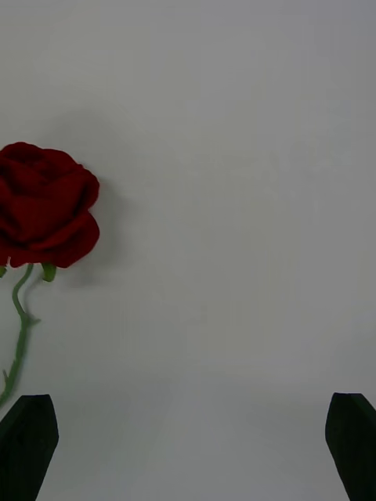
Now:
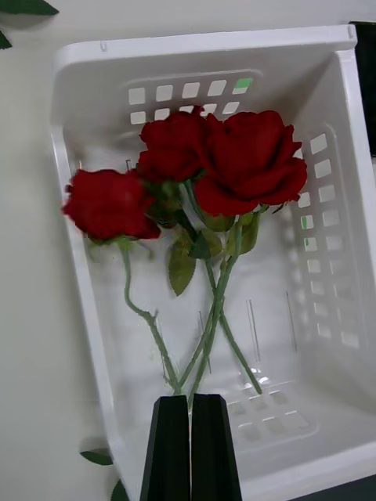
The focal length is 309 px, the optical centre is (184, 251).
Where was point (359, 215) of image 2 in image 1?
out of view
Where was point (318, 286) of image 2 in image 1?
out of view
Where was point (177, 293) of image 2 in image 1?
out of view
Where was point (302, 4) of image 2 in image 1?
out of view
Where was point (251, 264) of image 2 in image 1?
out of view
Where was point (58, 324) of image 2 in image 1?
out of view
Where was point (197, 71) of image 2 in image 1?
out of view
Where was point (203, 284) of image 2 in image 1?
out of view
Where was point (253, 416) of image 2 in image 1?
out of view
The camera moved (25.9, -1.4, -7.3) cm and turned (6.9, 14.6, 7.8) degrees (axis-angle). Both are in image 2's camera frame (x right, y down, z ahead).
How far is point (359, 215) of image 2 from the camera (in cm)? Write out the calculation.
In image 1: out of view, so can't triangulate
Depth by eye ≈ 27.0 cm
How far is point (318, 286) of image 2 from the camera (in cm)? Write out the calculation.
In image 1: out of view, so can't triangulate
Depth by eye ≈ 34.0 cm
